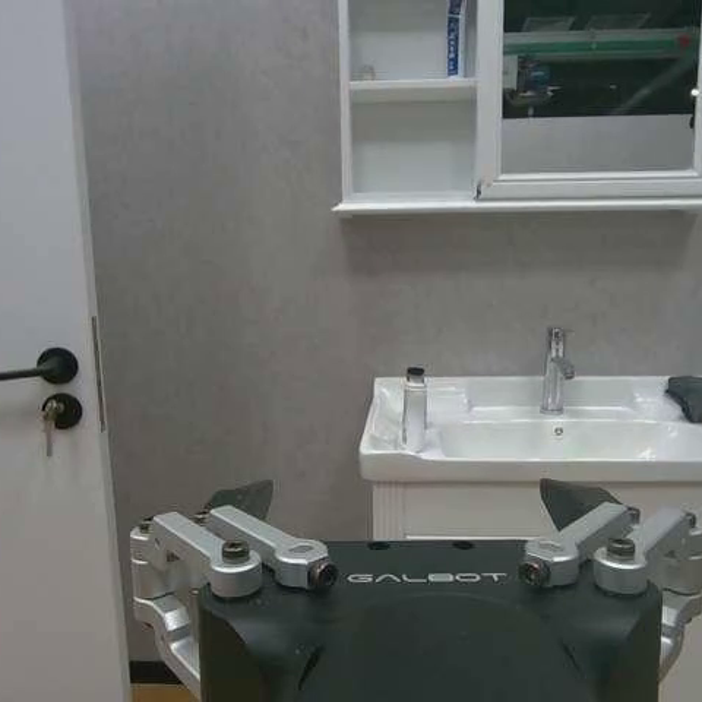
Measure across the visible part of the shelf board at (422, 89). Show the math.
True span ≈ 25.7 cm
Edges: (350, 91), (476, 89)
Apparent span = √((476 - 350)² + (91 - 89)²) = 126 px
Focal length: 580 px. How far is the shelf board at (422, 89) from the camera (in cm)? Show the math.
Distance from the camera = focal length × true span / apparent span = 580 × 25.7 / 126 = 118.3 cm
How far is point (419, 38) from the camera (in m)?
1.226
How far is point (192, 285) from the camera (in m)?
1.342
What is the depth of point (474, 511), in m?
0.908
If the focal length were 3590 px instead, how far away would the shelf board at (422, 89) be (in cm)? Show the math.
Distance from the camera = focal length × true span / apparent span = 3590 × 25.7 / 126 = 732.2 cm
